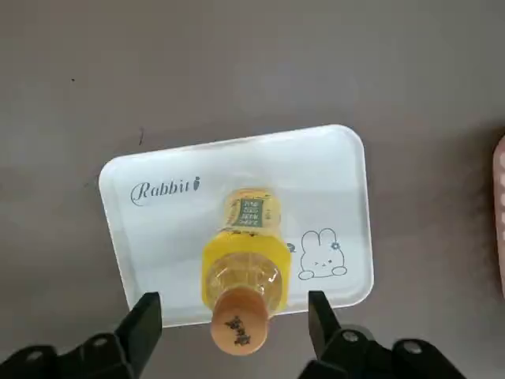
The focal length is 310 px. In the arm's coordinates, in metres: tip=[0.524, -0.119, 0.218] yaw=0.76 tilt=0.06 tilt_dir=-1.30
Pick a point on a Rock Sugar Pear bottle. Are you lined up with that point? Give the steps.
Rock Sugar Pear bottle: at (242, 269)
Spot straight below the gripper: (237, 294)
Gap right in the picture ≈ 0.001 m
Gap up in the picture ≈ 0.004 m
Picture right, in the arm's axes = (cos(yaw), sin(yaw)) = (cos(0.76), sin(0.76)) = (0.725, 0.689)
Picture up, in the arm's axes = (-sin(yaw), cos(yaw)) = (-0.689, 0.725)
Move = gap right × picture right + gap up × picture up = 0.001 × (0.725, 0.689) + 0.004 × (-0.689, 0.725) = (-0.002, 0.004) m
Target = tip + move = (0.524, -0.119) + (-0.002, 0.004) = (0.522, -0.115) m
Distance to move = √((-0.002)² + 0.004²) = 0.004 m
Lined up (within 0.02 m)? 0.004 < 0.02, so yes
